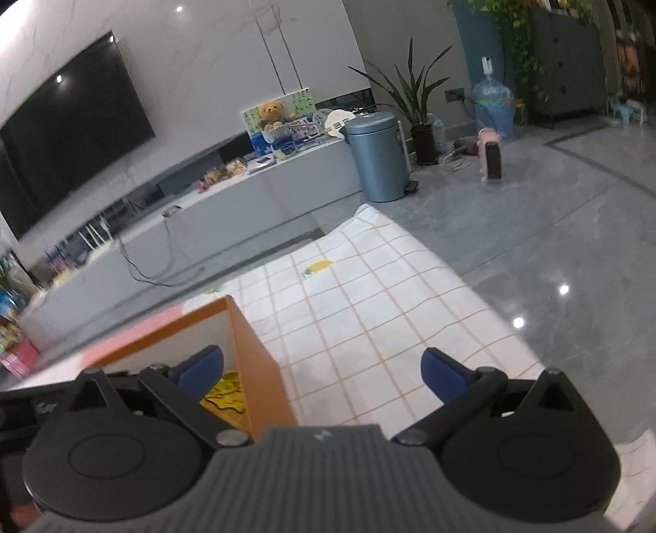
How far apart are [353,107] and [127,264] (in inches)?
59.57

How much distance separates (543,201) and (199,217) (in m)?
1.573

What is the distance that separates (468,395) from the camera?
0.238 ft

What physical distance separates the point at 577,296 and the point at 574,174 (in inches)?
35.64

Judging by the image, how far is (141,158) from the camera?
1366 millimetres

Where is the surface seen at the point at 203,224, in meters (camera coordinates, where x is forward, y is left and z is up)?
(1.414, 0.584, 0.256)

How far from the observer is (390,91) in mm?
1451

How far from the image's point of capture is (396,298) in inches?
14.33

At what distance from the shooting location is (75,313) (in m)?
1.420

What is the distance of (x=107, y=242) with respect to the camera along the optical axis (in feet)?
4.709

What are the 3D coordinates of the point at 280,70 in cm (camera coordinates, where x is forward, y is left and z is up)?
(134.3, 22.0, 107.8)

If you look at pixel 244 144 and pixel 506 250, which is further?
pixel 244 144

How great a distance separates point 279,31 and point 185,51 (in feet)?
1.618

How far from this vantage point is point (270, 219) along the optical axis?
4.940 ft

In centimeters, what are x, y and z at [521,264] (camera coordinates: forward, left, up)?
(84.8, -64.4, 3.9)

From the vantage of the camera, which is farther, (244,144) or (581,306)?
(244,144)

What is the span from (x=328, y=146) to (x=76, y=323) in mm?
1818

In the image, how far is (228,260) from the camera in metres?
1.447

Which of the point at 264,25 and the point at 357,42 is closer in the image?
the point at 264,25

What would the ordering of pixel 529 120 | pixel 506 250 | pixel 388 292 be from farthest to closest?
pixel 529 120 > pixel 506 250 > pixel 388 292

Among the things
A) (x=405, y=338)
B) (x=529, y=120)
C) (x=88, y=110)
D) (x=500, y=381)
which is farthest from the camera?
(x=529, y=120)

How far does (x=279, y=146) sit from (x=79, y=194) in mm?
1213

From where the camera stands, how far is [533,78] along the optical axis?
4.698ft
